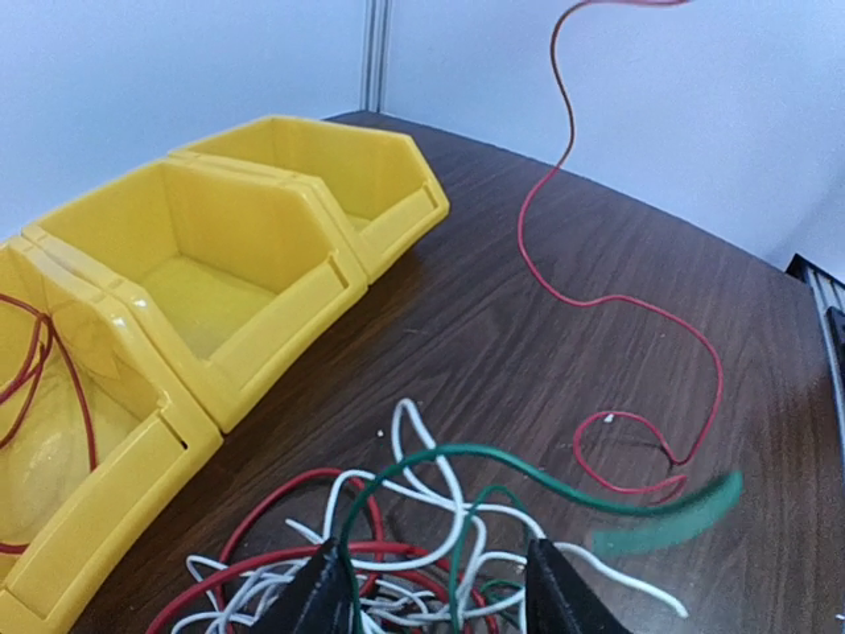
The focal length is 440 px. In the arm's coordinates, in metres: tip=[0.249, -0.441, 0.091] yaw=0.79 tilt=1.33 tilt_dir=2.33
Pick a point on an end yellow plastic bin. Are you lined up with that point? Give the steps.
End yellow plastic bin: at (81, 518)
Going straight down, the gripper lands at: (417, 628)
Offset right in the image ≈ -0.121 m
Offset up in the image ≈ 0.006 m
Image right, in the arm's axes = (cos(yaw), sin(yaw)) = (cos(0.79), sin(0.79)) = (0.704, 0.710)
Image up, in the arm's axes = (-sin(yaw), cos(yaw)) = (-0.710, 0.704)
Move = offset right · image right + offset up · image up = -0.121 · (0.704, 0.710) + 0.006 · (-0.710, 0.704) = (-0.089, -0.082) m
Target = tip + move = (0.249, -0.441) + (-0.089, -0.082) = (0.160, -0.523) m
Distance to move = √((-0.089)² + (-0.082)²) = 0.121 m
Lined up (within 0.02 m)? 0.121 ≥ 0.02, so no
